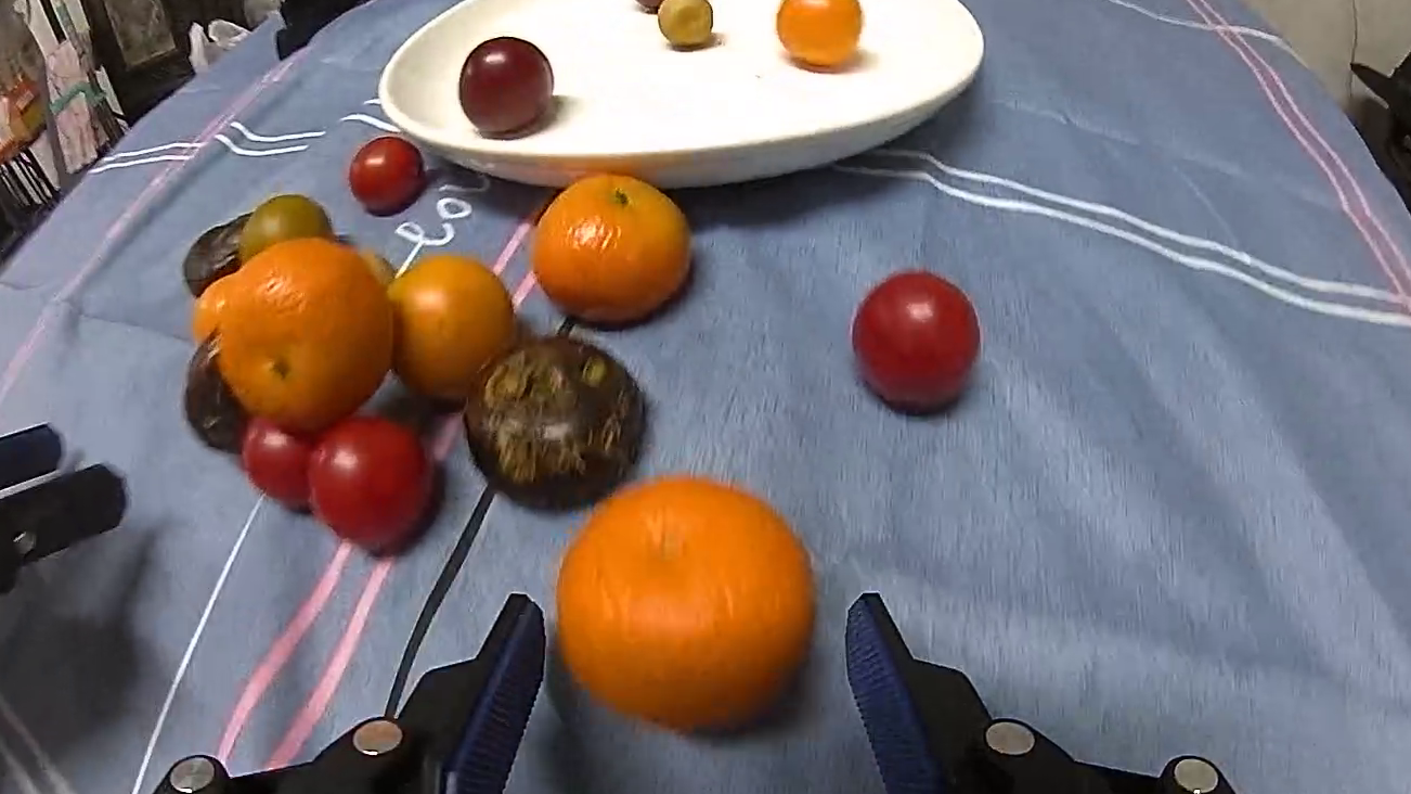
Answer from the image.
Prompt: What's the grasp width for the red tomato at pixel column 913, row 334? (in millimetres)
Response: Somewhere near 29 mm.

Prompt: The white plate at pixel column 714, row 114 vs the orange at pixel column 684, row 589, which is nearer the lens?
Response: That would be the orange.

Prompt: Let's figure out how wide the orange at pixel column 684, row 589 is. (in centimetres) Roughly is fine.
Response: My estimate is 4 cm.

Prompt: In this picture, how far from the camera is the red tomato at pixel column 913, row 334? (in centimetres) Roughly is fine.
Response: Roughly 14 cm.

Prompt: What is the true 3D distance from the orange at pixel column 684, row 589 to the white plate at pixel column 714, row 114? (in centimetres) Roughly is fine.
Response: roughly 20 cm

